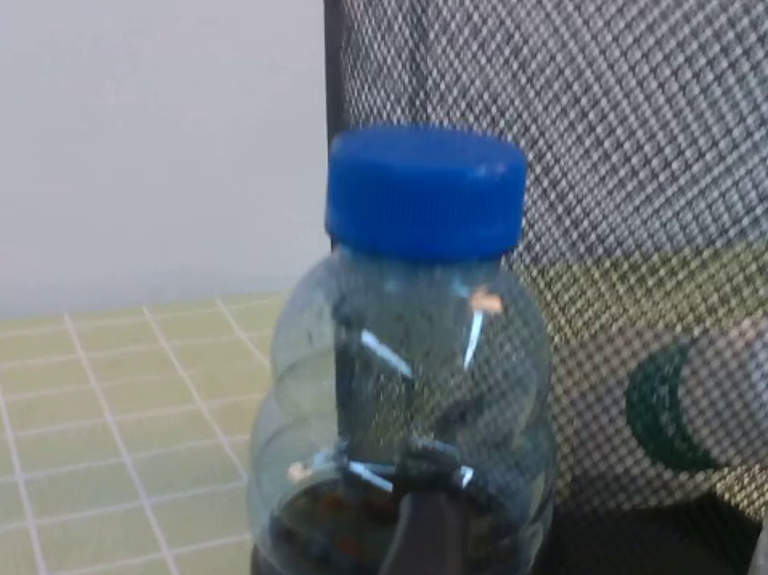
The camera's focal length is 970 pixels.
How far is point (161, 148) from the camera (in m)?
0.60
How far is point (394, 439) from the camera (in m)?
0.20
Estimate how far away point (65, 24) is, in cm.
54.3
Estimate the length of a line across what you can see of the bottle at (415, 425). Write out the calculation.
Physical span: about 6.8 cm
Endpoints: (254, 427), (549, 425)
Span in the image = sqrt((549 - 254)^2 + (427 - 425)^2) = 295 px
